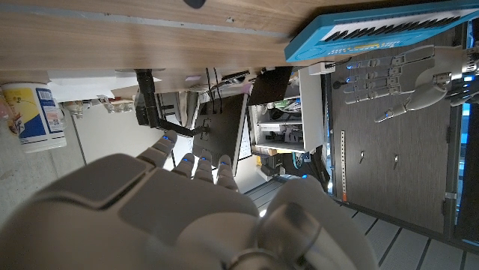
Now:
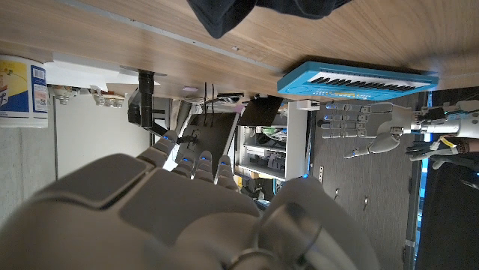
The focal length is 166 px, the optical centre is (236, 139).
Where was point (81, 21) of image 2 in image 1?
[56, 30]
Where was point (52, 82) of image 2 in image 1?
[63, 99]
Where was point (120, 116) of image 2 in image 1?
[132, 119]
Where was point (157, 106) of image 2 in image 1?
[166, 102]
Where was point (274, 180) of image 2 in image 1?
[293, 153]
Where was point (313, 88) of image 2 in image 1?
[327, 47]
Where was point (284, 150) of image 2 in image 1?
[299, 121]
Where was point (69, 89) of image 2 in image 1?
[80, 103]
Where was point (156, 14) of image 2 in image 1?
[130, 0]
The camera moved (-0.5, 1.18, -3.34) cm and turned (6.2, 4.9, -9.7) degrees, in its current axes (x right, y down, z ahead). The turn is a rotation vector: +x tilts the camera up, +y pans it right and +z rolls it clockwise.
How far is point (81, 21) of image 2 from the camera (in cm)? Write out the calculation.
Same point in image 1: (56, 30)
Lens distortion: small, but non-square pixels can throw off triangulation
Depth ≈ 27.2 cm
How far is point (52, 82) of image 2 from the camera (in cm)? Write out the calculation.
Same point in image 1: (63, 99)
Lens distortion: small
Without the rotation = (63, 99) rotated by (-6.2, -4.9, 9.7) degrees = (45, 83)
Disparity in x = 45 - 52 = -7 px, too small to triangulate
Depth ≈ 83.4 cm
